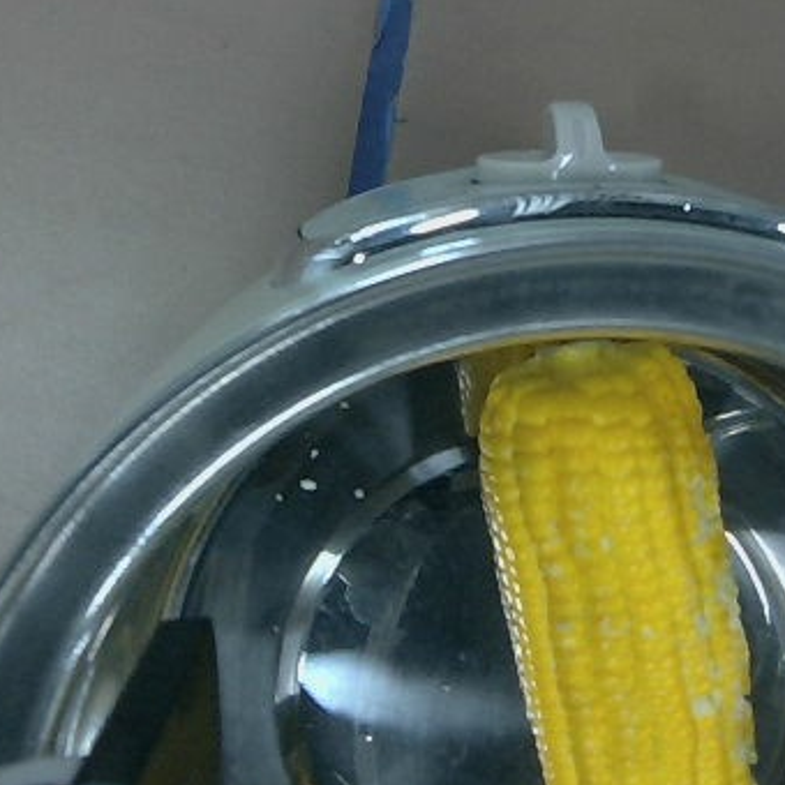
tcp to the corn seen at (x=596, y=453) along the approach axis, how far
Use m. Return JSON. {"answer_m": 0.056}
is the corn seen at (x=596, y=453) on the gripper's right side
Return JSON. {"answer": true}
